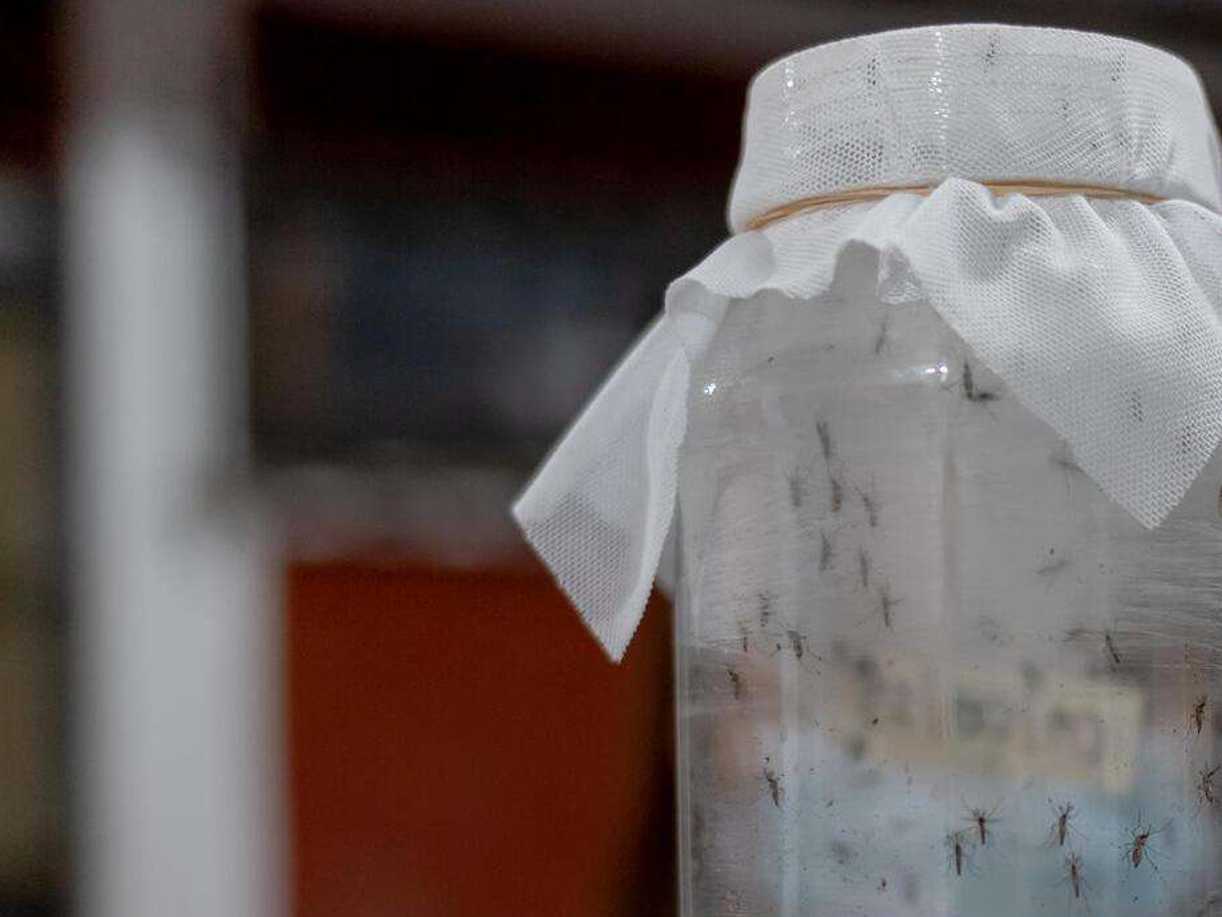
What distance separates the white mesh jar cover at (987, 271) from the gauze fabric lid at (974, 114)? The distance separating the white mesh jar cover at (987, 271) and the gauze fabric lid at (974, 114) is roughly 33 millimeters.
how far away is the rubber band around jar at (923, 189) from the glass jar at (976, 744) The real-world distance between the glass jar at (976, 744) and the rubber band around jar at (923, 189) is approximately 101 millimeters.
